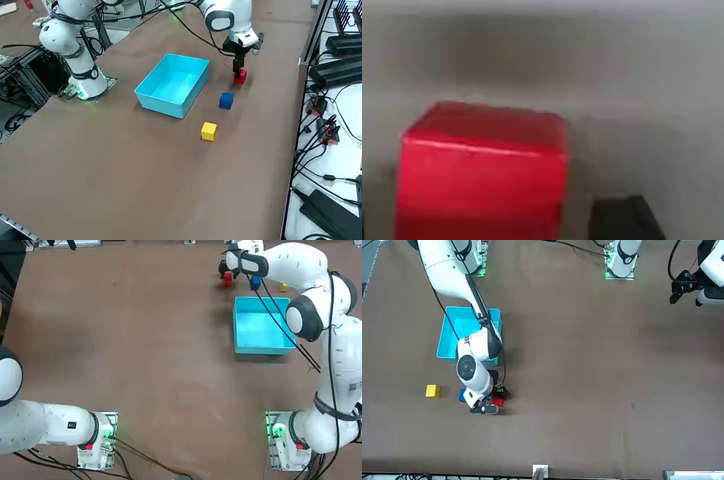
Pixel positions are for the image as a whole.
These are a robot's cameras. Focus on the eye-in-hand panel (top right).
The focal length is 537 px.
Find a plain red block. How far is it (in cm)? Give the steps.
Position in the image: (478, 200)
Edge pixels: (395, 190), (561, 212)
Apparent size = √((561 - 395)² + (212 - 190)²) = 167 px
True size ≈ 4.9 cm
Depth = focal length × true size / apparent size = 537 × 4.9 / 167 = 15.8 cm
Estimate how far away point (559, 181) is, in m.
0.153
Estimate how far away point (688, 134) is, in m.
0.199
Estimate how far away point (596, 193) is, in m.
0.202
